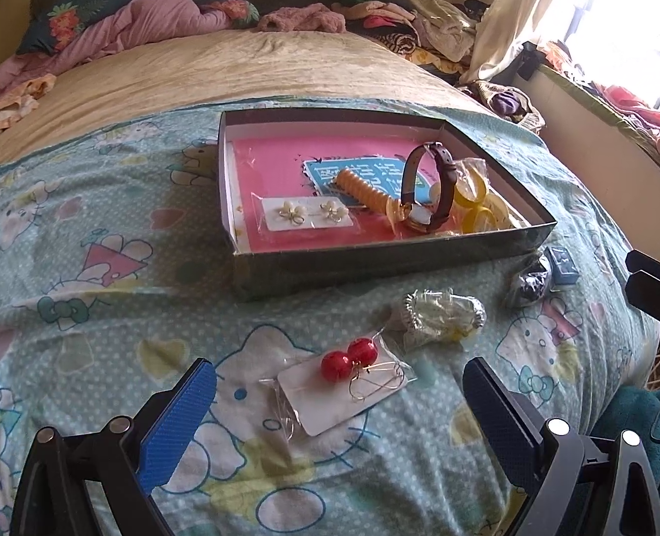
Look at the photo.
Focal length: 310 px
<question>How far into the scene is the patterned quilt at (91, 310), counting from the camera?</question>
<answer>About 14.6 cm.</answer>
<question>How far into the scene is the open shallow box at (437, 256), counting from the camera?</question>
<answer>About 20.9 cm.</answer>
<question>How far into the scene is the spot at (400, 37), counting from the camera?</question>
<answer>About 125.6 cm.</answer>
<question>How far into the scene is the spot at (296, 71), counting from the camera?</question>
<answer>About 56.7 cm.</answer>
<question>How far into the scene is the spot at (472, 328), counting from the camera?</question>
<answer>About 19.1 cm.</answer>
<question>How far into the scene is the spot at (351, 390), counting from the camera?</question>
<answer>About 15.9 cm.</answer>
